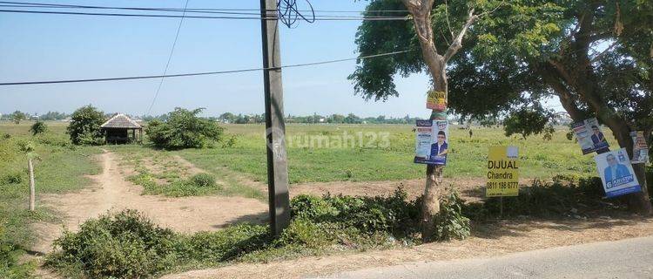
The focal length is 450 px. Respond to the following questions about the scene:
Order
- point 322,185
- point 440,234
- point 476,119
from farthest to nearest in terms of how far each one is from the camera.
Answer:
point 322,185 → point 476,119 → point 440,234

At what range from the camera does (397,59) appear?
11328 millimetres

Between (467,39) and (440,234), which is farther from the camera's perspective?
(467,39)

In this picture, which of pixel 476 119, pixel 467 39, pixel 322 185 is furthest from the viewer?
pixel 322 185

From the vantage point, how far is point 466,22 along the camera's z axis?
848 cm

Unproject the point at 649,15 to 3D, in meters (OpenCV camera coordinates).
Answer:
(5.72, -2.20, 7.99)

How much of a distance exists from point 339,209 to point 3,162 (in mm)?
18912

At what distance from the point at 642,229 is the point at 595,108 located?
3.09 metres

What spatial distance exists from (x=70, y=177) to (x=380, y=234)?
58.1ft

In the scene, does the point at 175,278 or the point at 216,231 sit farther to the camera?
the point at 216,231

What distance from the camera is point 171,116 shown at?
41188mm

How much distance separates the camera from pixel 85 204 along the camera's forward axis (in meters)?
14.2

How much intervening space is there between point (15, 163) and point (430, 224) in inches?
967

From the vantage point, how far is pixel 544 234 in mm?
8148

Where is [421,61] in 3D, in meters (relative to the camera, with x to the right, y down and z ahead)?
(2.32, -1.90, 10.98)

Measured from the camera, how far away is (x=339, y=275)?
18.1 ft

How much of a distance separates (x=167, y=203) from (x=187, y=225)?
11.6 ft

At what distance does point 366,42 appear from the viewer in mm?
12508

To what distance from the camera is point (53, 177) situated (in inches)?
775

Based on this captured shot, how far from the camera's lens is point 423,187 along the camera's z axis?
1577 cm

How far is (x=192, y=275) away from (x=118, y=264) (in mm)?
1640

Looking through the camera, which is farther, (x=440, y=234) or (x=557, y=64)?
(x=557, y=64)

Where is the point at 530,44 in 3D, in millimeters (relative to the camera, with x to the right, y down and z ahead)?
(3526, -1646, 7781)
